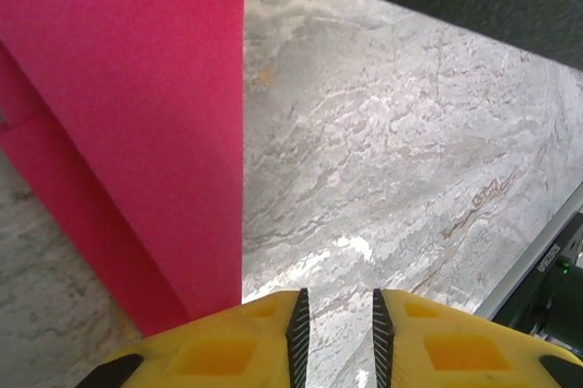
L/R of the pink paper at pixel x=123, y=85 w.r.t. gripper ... left
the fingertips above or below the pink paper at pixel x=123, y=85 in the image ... below
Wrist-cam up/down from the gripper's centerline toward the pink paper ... up
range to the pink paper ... 0.068 m
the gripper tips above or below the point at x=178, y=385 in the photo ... above
